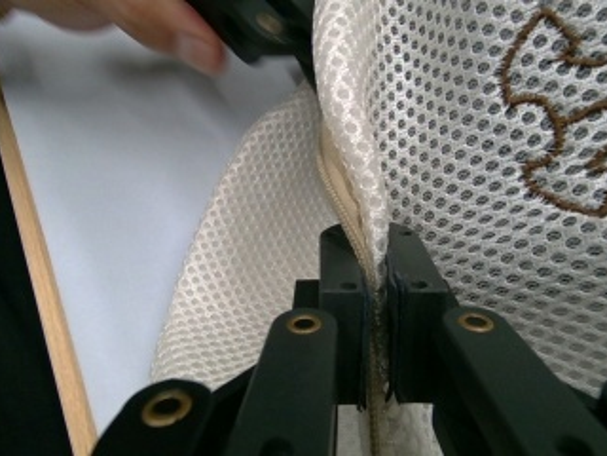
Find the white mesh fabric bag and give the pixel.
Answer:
[535, 189]

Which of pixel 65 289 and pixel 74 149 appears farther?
pixel 74 149

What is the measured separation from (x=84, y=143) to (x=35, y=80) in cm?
6.0

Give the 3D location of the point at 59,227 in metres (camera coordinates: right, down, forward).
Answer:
(-0.108, 0.000, 0.190)

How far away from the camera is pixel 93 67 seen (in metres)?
0.242

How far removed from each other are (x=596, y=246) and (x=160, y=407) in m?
0.099

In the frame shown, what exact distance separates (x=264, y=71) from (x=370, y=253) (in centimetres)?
17.3

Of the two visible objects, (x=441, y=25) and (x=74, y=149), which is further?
(x=74, y=149)

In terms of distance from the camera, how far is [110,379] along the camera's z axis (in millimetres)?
158

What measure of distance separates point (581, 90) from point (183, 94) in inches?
7.65

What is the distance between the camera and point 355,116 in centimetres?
9.9

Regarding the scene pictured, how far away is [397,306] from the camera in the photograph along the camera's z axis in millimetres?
80

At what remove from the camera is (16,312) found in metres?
0.248

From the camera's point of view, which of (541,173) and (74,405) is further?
(74,405)

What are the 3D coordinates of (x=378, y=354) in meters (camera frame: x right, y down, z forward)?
(0.016, 0.027, 0.087)

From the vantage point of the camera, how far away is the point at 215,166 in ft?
0.670

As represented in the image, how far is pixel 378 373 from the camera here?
0.086 metres

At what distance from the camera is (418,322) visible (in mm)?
77
